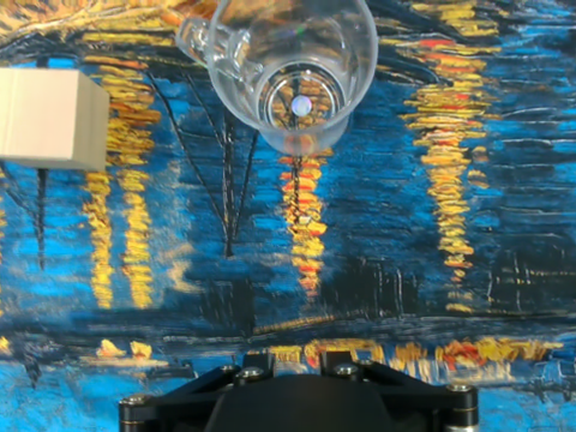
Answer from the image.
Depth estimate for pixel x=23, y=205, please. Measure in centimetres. 42.5 cm, roughly.
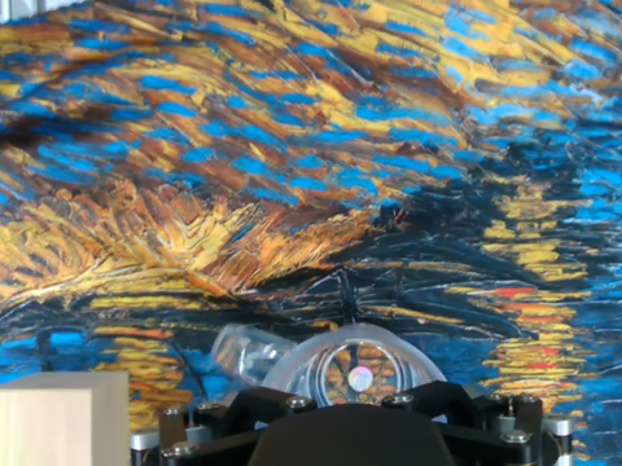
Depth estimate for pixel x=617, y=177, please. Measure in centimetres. 36.7 cm, roughly.
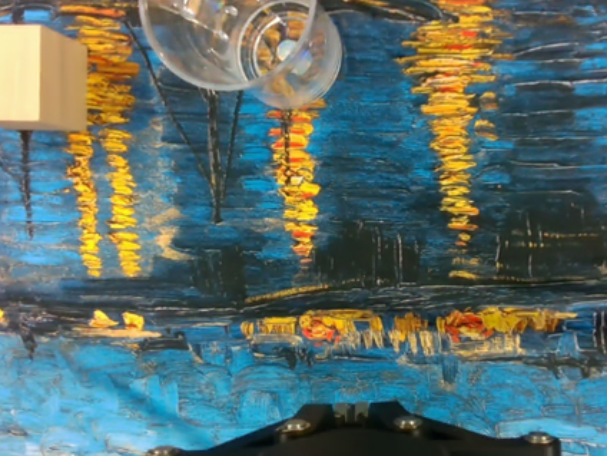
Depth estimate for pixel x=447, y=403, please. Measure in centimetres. 43.6 cm, roughly.
